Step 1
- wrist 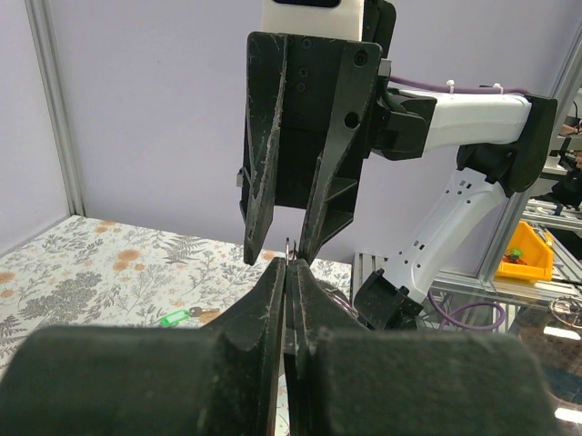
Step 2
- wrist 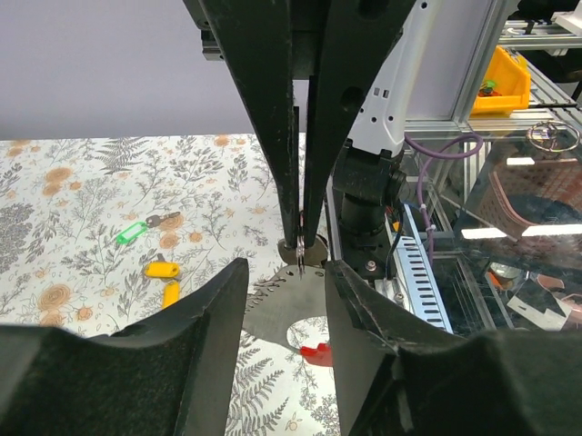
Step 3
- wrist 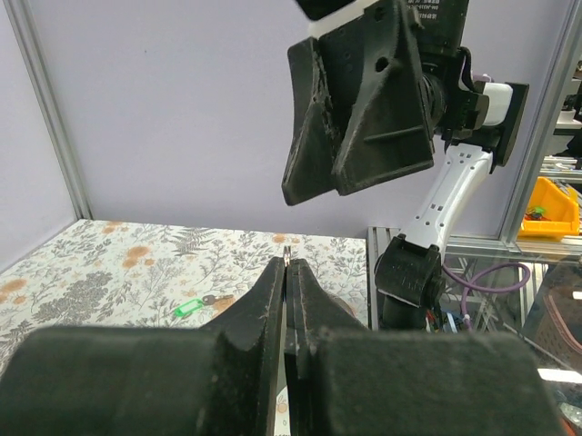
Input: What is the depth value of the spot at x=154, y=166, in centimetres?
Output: roughly 83.7cm
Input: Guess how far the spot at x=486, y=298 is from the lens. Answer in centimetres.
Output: roughly 60.9cm
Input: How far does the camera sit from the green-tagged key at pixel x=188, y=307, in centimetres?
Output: roughly 59.4cm
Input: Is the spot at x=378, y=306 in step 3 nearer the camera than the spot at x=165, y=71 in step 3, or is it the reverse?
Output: the spot at x=378, y=306 in step 3
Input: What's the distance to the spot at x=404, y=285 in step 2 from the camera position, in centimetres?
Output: roughly 46.4cm
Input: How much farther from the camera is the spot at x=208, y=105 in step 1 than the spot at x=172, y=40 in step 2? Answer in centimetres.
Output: 12.7cm
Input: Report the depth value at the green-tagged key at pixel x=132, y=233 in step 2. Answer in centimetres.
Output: roughly 53.3cm
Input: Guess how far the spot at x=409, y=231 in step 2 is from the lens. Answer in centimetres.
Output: roughly 53.5cm
